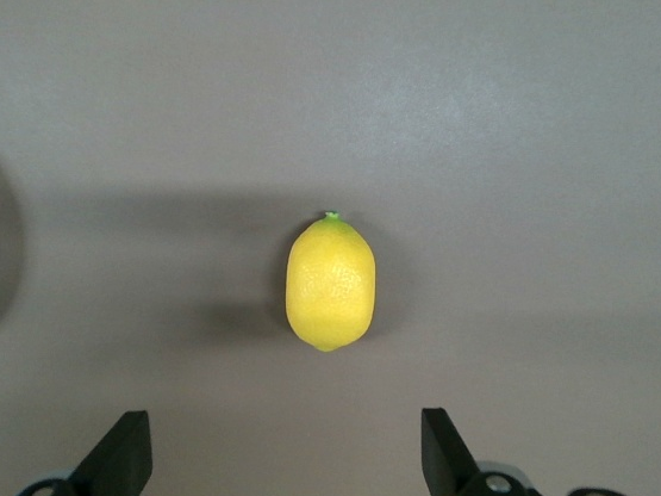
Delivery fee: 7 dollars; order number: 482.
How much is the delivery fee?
7 dollars

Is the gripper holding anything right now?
No, it isn't holding anything.

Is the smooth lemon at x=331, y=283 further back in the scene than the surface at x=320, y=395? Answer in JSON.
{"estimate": false}

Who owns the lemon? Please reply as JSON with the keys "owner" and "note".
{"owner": null, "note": "I can't tell who owns it from the photo."}

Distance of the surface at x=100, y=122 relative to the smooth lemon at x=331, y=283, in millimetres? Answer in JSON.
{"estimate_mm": 203}

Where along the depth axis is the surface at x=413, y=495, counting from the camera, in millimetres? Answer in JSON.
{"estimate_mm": 377}

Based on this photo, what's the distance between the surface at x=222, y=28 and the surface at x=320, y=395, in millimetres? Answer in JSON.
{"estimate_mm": 278}

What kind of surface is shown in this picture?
It is a plain, smooth grey surface with a few soft shadows on it.

